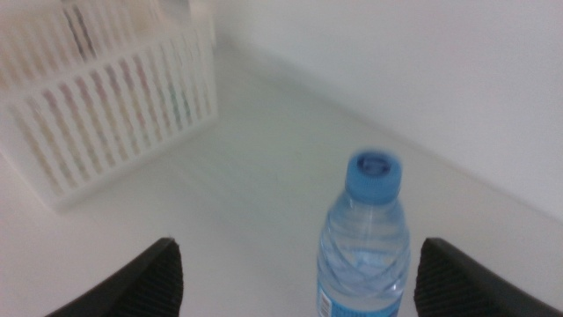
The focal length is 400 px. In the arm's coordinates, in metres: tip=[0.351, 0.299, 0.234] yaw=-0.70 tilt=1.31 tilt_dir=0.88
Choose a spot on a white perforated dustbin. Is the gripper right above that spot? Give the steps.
White perforated dustbin: pixel (115, 105)
Spot straight below the gripper: below the image
Offset right in the image ≈ -0.184 m
Offset up in the image ≈ 0.295 m
Image right, in the arm's axes = (cos(yaw), sin(yaw)) = (cos(-0.70), sin(-0.70)) = (0.765, -0.644)
Image up, in the arm's axes = (-sin(yaw), cos(yaw)) = (0.644, 0.765)
Move = offset right × image right + offset up × image up = -0.184 × (0.765, -0.644) + 0.295 × (0.644, 0.765) = (0.049, 0.344) m
New position = tip + move = (0.351, 0.299) + (0.049, 0.344) = (0.400, 0.643) m
Distance to move = √(0.049² + 0.344²) = 0.347 m
Lined up (within 0.02 m)? 0.347 ≥ 0.02, so no
